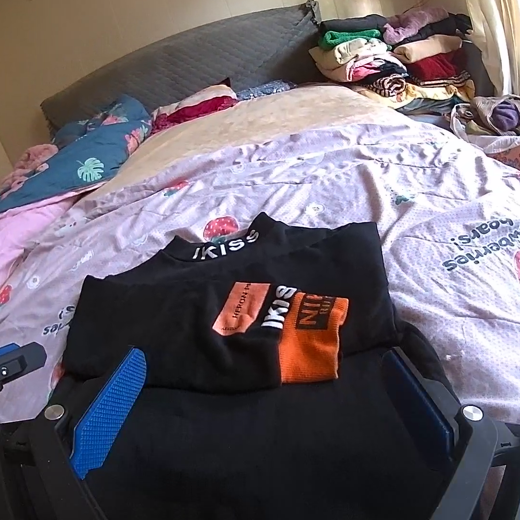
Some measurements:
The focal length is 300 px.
Question: From where this photo was taken, how far away is the bed at (480, 204) (cm)? Roughly is fine. Leave out the unit.
Answer: 33

Question: What's the grasp width for the orange cuff at (313, 347) (cm)? Roughly is fine. Leave out the unit.
Answer: 5

Question: Which is nearer in depth, the orange cuff at (313, 347) or the grey headboard at (217, 50)?
Answer: orange cuff

